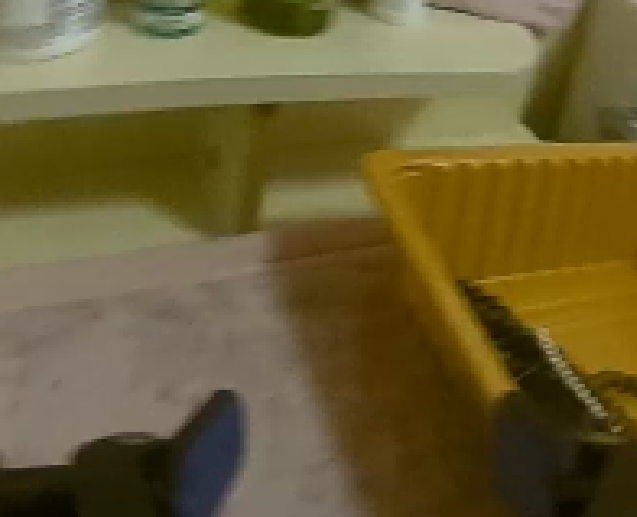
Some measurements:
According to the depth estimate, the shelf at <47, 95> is 26.5cm from the camera.
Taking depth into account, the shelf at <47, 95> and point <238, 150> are 9.8cm apart.
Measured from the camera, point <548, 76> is 52.7cm away.
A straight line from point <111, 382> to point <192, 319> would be 4.9cm long.
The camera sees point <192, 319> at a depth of 31.5cm.
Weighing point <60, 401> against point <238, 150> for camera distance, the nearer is point <60, 401>.
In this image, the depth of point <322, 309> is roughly 33.3cm.
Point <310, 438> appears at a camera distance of 27.8cm.
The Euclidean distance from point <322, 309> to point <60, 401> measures 12.4cm.
